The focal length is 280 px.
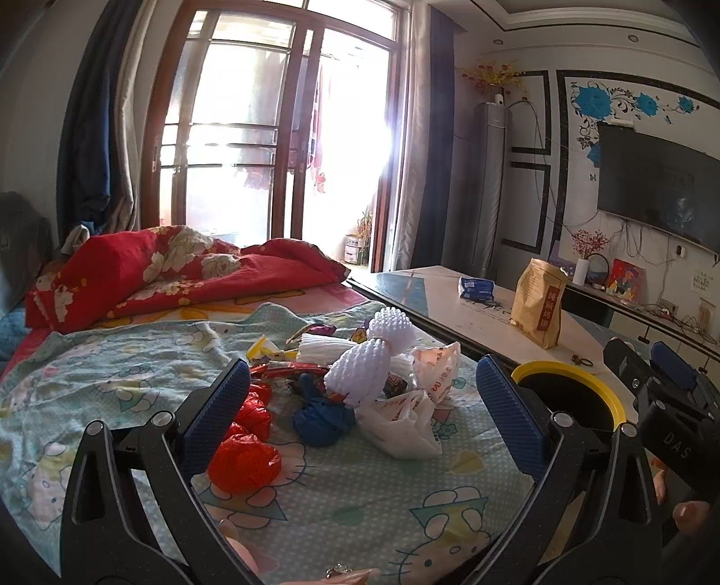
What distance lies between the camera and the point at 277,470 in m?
0.165

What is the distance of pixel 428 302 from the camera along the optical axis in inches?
41.23

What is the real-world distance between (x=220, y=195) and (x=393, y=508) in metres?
1.758

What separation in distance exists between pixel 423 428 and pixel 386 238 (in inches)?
80.21

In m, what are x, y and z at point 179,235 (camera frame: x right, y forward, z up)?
(-0.485, 0.623, 0.138)

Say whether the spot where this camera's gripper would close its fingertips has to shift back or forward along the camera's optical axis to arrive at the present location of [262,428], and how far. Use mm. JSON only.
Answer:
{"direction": "forward", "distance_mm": 65}

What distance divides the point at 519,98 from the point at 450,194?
1302 millimetres

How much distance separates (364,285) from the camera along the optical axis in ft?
3.931

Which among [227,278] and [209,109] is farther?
[209,109]

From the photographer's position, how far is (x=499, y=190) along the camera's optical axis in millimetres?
2023

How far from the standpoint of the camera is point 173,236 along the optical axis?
612 millimetres

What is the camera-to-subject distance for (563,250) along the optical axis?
6.012 feet

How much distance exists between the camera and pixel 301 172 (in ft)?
5.602

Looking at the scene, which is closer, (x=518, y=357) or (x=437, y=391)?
(x=437, y=391)

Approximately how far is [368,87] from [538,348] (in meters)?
2.569

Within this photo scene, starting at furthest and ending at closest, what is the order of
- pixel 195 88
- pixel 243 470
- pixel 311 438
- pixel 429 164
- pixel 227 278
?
pixel 429 164, pixel 195 88, pixel 227 278, pixel 311 438, pixel 243 470

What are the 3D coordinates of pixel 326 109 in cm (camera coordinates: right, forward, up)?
(-31.1, 214.4, 162.4)

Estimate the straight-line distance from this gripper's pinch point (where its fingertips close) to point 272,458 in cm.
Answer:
11.7

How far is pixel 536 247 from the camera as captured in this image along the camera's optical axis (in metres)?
2.080

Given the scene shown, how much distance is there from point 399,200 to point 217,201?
1270mm

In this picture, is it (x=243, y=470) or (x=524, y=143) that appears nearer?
(x=243, y=470)

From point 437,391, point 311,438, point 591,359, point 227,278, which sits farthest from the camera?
point 591,359

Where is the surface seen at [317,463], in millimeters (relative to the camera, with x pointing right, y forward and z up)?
(-36, 199, -149)

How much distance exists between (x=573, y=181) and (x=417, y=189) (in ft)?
4.587

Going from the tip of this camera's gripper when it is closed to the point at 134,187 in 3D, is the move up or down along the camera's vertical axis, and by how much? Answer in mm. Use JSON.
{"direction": "up", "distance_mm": 489}

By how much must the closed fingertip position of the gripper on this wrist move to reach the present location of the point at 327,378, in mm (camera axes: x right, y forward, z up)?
(-29, 110, -48)

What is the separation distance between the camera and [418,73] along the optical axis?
1601 millimetres
